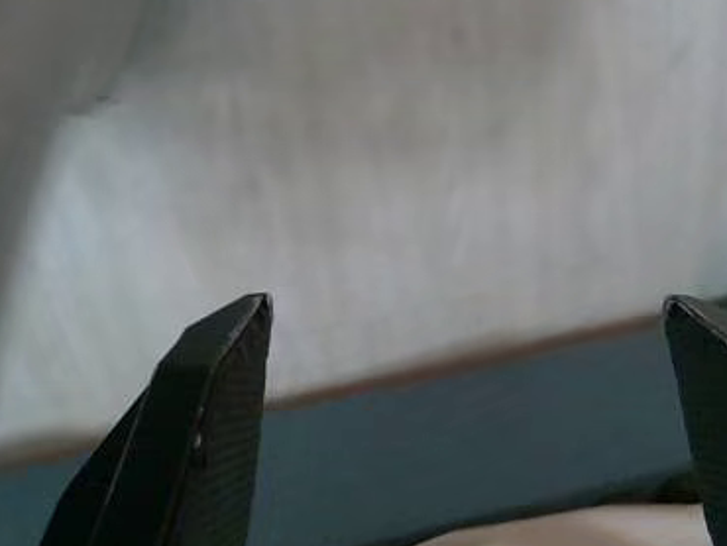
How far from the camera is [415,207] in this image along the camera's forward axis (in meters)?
0.672

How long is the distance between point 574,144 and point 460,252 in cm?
13.6

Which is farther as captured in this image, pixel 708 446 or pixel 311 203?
pixel 311 203

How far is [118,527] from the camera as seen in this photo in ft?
0.235

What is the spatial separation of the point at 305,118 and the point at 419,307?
0.207 metres

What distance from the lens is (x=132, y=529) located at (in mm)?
71

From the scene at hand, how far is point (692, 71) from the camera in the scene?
640mm

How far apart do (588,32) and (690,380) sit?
1.845 ft

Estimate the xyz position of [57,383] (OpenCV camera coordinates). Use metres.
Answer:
(-0.266, 0.096, 0.720)

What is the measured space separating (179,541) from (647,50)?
63.7 cm

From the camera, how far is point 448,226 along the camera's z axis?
2.252ft

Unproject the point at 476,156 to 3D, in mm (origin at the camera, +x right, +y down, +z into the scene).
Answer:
(94, -98, 655)

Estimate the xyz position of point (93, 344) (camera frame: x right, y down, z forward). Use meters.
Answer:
(-0.232, 0.061, 0.706)

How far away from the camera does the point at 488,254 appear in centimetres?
70.5

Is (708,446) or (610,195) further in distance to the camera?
(610,195)

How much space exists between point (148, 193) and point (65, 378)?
0.636 feet

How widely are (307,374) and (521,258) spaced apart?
0.223 meters

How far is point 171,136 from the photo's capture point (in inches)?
24.31

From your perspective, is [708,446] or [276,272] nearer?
[708,446]

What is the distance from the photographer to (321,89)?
0.609 metres

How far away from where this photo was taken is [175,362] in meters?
0.088
